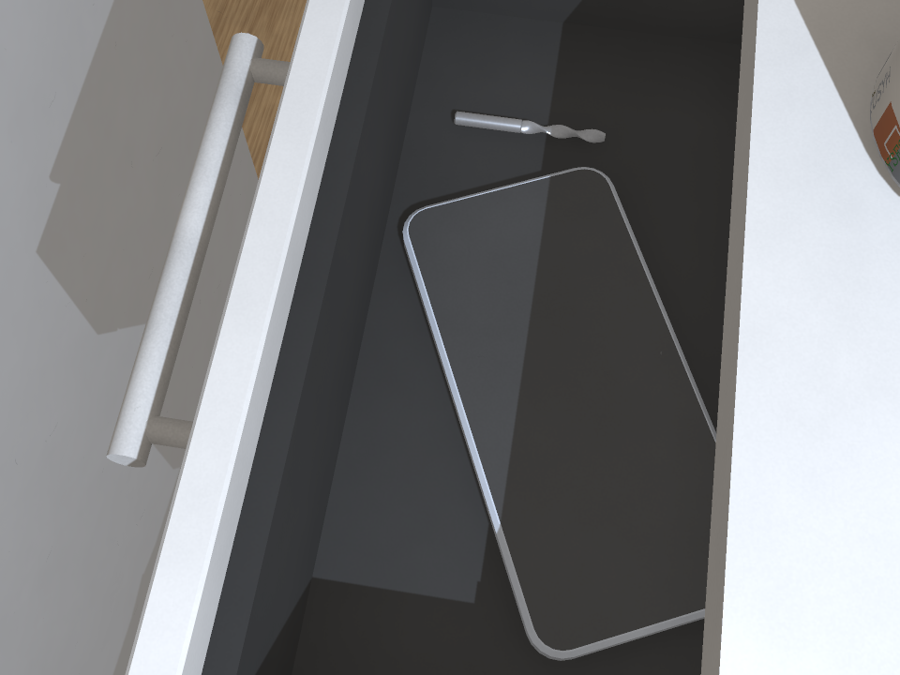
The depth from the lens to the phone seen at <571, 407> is 13.7 inches.
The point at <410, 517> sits 13.4 inches from the camera.
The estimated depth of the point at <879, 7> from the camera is 10.9 inches.
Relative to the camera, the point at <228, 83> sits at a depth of 13.6 inches.
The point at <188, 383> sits 58.0 inches from the camera.
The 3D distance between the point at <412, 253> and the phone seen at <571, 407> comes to 3.0 inches.
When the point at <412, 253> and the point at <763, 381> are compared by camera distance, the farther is the point at <412, 253>.
